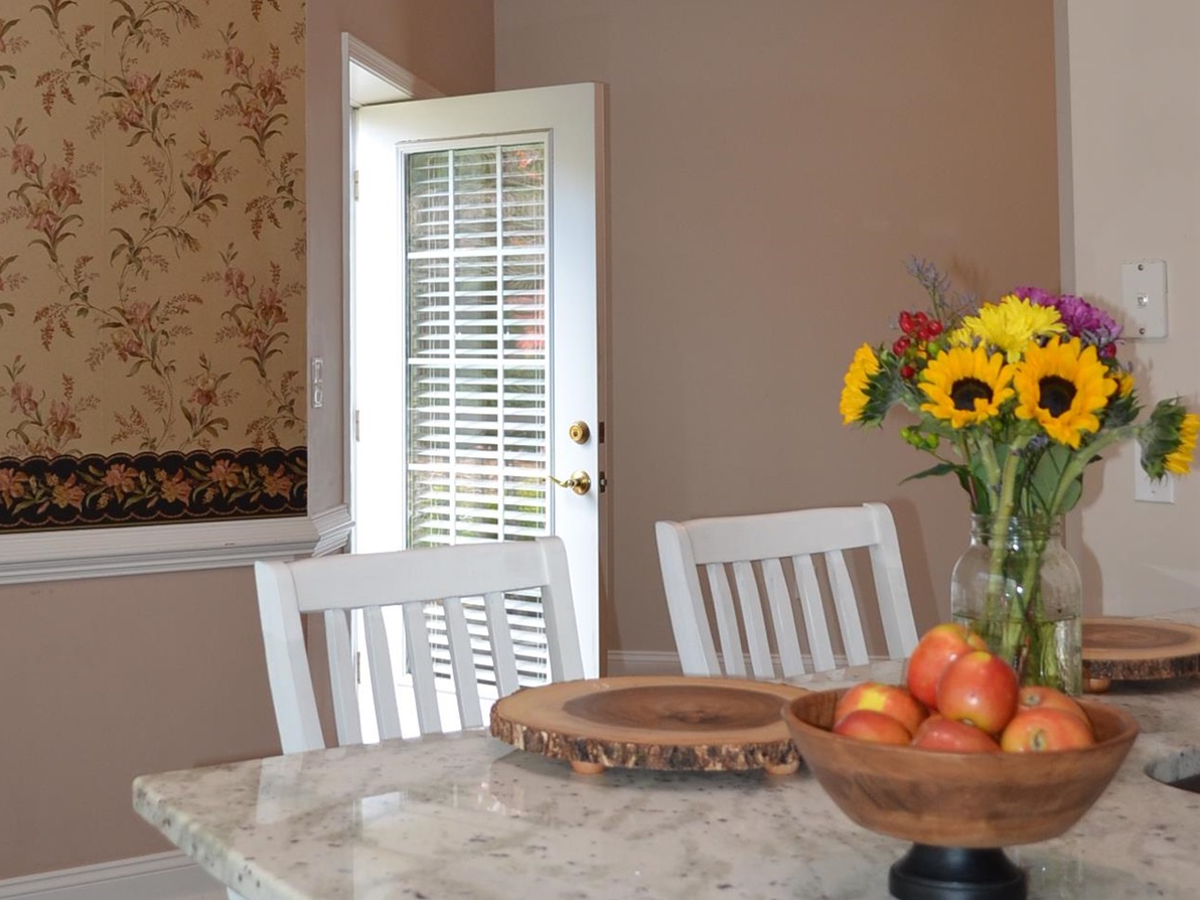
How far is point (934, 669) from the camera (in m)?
1.302
